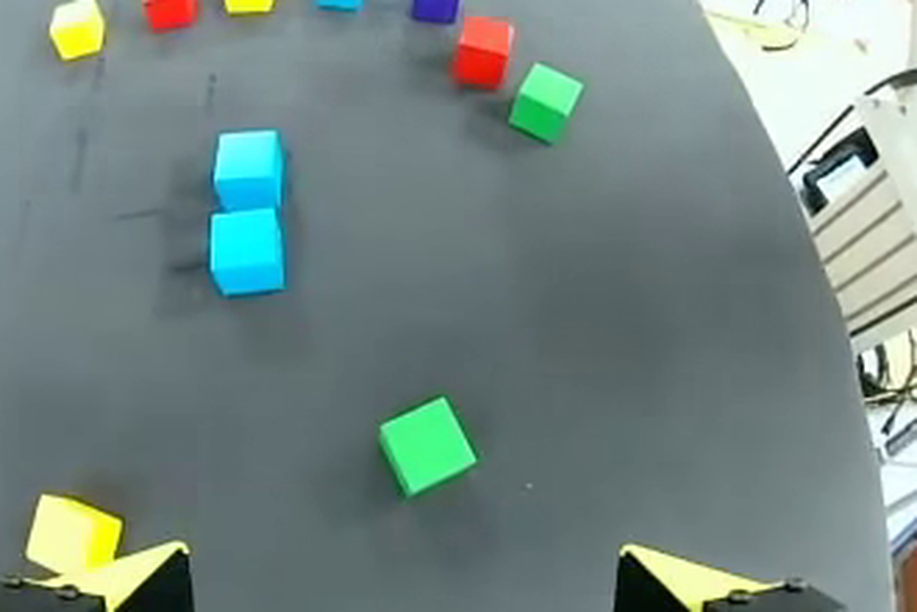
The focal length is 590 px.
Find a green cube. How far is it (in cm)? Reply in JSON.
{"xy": [426, 446], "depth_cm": 23.1}
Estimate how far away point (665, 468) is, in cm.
26.1
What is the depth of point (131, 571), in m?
0.086
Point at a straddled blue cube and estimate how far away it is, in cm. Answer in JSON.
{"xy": [243, 237], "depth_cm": 25.8}
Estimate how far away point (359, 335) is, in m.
0.277
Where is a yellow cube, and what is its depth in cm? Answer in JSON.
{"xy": [76, 29], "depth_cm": 31.4}
